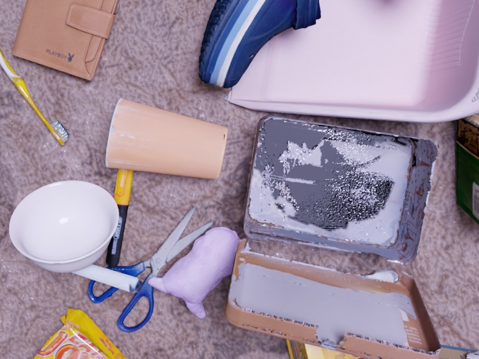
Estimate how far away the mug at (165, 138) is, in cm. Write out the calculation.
Edges: (108, 131), (225, 151)
Physical size across the view: about 12.9 cm
Size in the image = sqrt((225 - 108)^2 + (151 - 131)^2) = 119 px
Focal length: about 560 px
Depth = focal length * physical size / size in the image = 560 * 12.9 / 119 = 60.7 cm
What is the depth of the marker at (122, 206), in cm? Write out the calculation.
Edges: (125, 169), (111, 267)
Physical size across the view: about 11.4 cm
Size in the image = sqrt((125 - 111)^2 + (267 - 169)^2) = 99 px
Depth = focal length * physical size / size in the image = 560 * 11.4 / 99 = 64.5 cm
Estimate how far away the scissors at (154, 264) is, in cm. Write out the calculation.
Edges: (99, 302), (208, 222)
Physical size across the view: about 15.8 cm
Size in the image = sqrt((208 - 99)^2 + (302 - 222)^2) = 135 px
Depth = focal length * physical size / size in the image = 560 * 15.8 / 135 = 65.5 cm
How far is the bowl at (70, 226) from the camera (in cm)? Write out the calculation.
Edges: (9, 225), (117, 225)
Physical size across the view: about 12.1 cm
Size in the image = 117 - 9 = 108 px
Depth = focal length * physical size / size in the image = 560 * 12.1 / 108 = 62.7 cm
